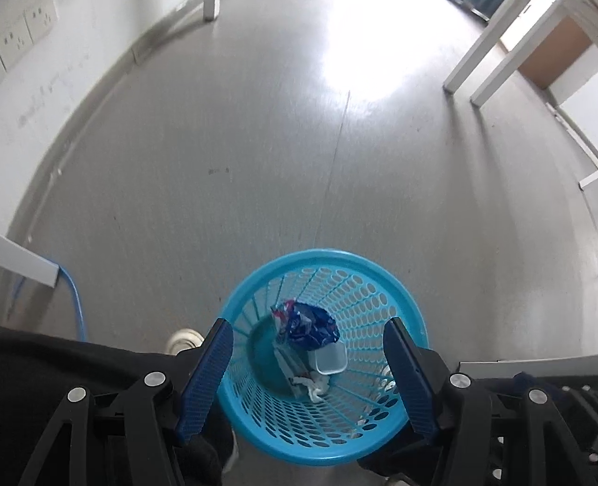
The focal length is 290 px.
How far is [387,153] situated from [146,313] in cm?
70.1

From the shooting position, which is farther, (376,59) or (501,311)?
(376,59)

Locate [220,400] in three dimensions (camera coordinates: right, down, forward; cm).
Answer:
(-8.5, 16.6, 26.5)

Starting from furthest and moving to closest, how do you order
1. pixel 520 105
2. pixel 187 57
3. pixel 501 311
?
pixel 520 105
pixel 187 57
pixel 501 311

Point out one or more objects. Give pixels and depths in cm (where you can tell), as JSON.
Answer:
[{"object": "crumpled blue wrapper", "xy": [312, 326], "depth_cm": 47.7}, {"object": "blue cable", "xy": [78, 304]}, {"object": "small clear plastic cup", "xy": [330, 357]}, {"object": "blue perforated waste basket", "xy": [257, 290], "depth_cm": 32.9}]

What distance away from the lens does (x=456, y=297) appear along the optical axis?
630mm

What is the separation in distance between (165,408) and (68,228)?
65.9 cm

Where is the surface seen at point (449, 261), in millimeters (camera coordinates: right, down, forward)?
(381, 46, 660)

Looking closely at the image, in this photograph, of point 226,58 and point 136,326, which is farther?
point 226,58

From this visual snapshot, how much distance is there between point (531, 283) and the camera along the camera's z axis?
710 millimetres

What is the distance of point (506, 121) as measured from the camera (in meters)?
1.011

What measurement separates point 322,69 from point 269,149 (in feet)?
1.314

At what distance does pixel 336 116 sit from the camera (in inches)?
29.35

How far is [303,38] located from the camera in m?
0.869

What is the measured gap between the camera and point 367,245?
24.70 inches

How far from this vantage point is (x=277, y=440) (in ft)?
0.885

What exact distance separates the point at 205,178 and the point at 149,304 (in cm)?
29.5

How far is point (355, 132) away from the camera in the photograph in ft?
2.421
